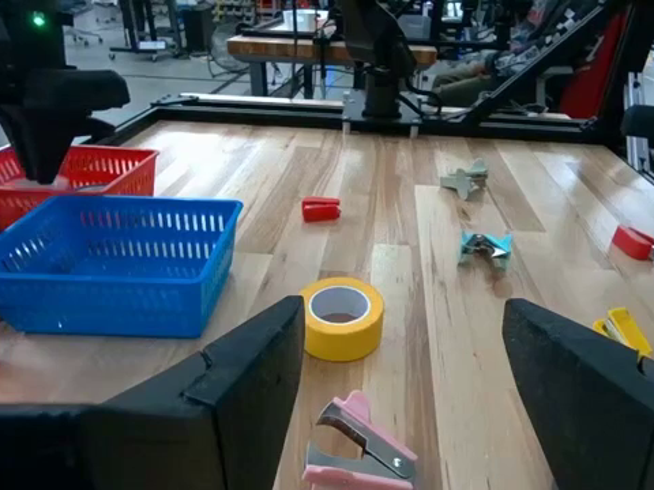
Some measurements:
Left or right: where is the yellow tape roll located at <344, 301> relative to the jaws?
My answer: left.
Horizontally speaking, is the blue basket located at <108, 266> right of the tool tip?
no
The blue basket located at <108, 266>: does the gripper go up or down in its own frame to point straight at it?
You'd move down.
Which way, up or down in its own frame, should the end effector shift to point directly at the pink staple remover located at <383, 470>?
It's down in the gripper's frame.
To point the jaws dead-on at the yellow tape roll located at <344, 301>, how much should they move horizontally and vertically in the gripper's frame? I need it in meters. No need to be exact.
Move 0.03 meters left and 0.09 meters down.
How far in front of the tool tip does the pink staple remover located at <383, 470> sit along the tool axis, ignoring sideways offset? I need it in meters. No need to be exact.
0.07 meters more.
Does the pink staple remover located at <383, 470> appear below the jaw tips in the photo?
Yes.
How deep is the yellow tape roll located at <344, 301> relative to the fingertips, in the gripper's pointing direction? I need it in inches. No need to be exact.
Still 8 inches.
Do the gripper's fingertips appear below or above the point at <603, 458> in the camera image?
The gripper's fingertips appear above the point at <603, 458> in the camera image.
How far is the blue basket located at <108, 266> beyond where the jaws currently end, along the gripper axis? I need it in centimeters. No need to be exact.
Estimated 25 centimeters.
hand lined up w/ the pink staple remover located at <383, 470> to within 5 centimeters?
no
